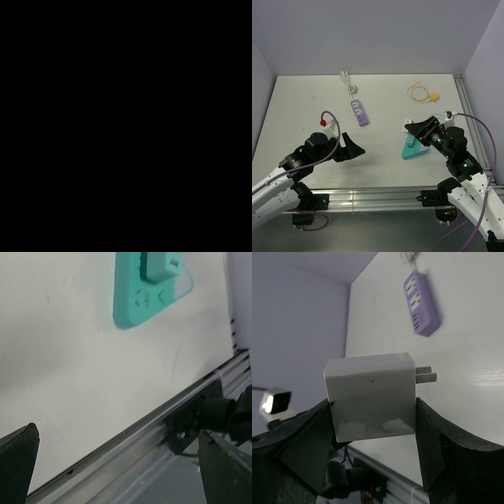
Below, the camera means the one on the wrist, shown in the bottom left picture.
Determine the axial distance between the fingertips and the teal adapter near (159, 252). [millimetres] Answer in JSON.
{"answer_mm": 270}
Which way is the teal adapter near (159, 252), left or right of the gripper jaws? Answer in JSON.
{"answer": "right"}
